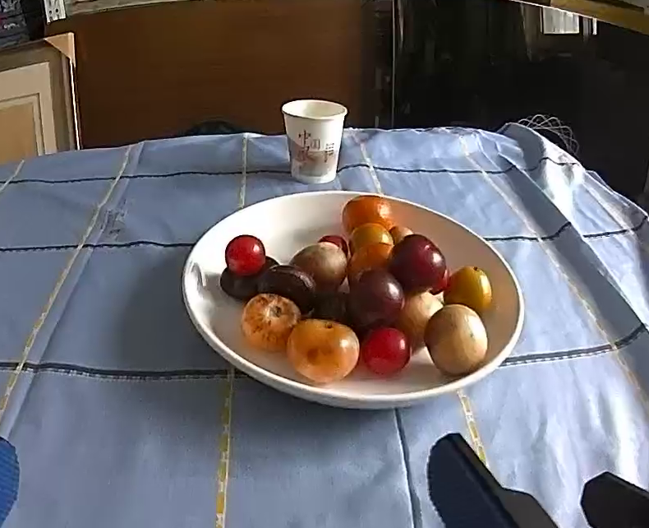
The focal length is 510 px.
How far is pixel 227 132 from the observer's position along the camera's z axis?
53.93 inches

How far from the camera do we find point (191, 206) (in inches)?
20.79

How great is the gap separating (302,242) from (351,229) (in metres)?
0.047

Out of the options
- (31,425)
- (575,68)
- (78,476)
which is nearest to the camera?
(78,476)

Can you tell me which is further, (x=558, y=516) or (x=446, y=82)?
(x=446, y=82)

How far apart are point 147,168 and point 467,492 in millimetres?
591

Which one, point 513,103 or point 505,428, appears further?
point 513,103

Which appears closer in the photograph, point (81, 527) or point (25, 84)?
point (81, 527)

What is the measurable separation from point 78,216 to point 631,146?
164.7 cm

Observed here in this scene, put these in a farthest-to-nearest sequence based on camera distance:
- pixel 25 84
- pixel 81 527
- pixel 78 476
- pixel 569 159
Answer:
pixel 25 84, pixel 569 159, pixel 78 476, pixel 81 527

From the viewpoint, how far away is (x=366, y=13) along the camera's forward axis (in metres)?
1.271

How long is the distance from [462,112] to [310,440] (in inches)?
49.18

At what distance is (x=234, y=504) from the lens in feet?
0.823

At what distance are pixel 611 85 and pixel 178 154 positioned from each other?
138.7cm

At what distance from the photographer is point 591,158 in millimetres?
1447

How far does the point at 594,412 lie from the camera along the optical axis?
321mm

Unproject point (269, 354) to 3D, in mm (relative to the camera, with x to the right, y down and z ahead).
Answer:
(-37, 60, 333)

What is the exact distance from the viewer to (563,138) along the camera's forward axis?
141.2 centimetres

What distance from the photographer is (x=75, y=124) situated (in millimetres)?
1194

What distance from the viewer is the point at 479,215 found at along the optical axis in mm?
549

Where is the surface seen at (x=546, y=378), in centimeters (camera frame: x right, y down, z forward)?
(17.0, 8.1, 34.8)

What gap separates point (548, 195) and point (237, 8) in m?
1.000

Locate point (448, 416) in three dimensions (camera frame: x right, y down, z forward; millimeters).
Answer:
(84, 97, 315)
